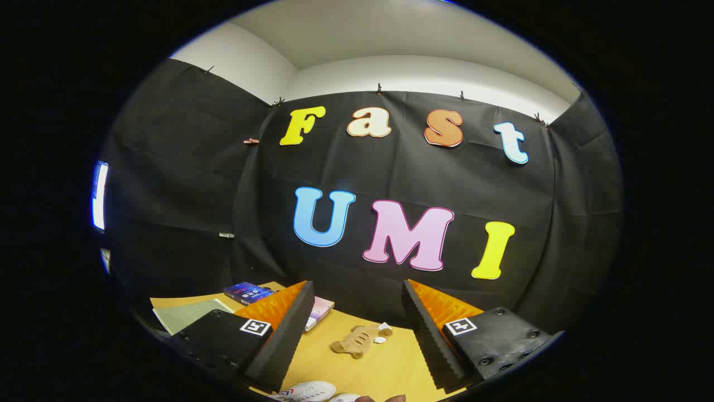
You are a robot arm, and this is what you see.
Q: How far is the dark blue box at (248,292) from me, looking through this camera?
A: About 61.0 centimetres.
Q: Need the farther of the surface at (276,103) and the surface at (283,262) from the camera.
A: The surface at (276,103).
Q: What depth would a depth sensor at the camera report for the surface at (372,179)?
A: About 83.0 centimetres.
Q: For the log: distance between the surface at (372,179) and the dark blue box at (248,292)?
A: About 82.4 centimetres.
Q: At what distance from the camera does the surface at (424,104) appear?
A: About 80.1 centimetres.
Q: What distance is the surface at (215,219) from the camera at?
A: About 88.4 centimetres.
